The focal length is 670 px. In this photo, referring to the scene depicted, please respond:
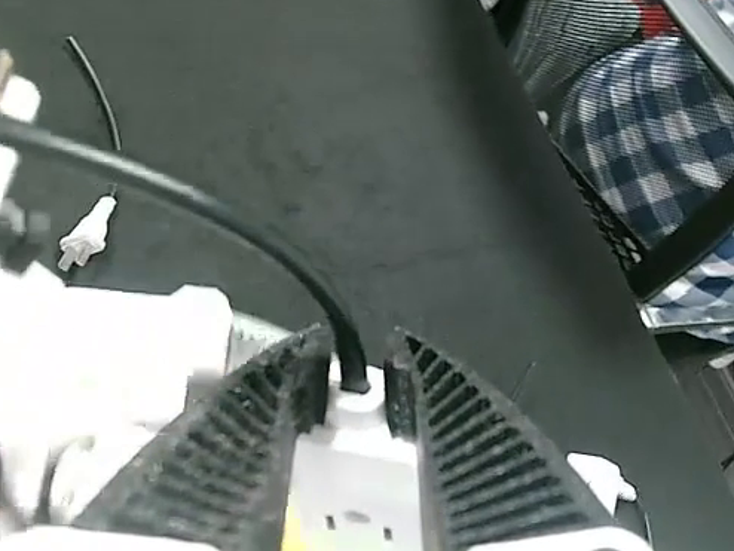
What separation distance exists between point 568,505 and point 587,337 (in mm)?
448

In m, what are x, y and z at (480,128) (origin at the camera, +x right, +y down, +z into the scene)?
(0.097, -0.126, 0.569)

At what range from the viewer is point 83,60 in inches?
17.99

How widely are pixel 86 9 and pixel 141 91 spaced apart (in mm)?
75

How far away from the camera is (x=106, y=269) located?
1.330 ft

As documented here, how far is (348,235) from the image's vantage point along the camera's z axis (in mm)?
474

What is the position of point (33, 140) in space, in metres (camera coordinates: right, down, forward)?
(-0.050, -0.021, 0.104)

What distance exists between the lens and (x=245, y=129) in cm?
48.1

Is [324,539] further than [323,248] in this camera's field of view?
No

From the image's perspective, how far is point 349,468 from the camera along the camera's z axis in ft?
0.439

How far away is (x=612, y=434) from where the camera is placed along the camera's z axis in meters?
0.485

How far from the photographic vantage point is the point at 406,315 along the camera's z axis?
1.522 ft

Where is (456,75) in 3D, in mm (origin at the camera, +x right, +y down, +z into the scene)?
(79, -178, 586)

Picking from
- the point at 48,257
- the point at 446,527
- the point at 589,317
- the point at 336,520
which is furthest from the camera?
the point at 589,317

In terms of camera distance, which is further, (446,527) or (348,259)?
(348,259)

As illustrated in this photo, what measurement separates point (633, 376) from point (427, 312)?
0.175 metres

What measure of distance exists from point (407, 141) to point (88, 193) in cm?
23.8

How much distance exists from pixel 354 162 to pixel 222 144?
9.7cm

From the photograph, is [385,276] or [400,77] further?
[400,77]

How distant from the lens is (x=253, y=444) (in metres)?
0.099

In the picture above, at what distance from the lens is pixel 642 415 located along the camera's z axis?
0.502m

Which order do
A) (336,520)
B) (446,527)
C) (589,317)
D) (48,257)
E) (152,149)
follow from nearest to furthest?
(446,527) < (336,520) < (48,257) < (152,149) < (589,317)

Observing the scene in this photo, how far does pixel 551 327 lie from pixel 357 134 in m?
0.209
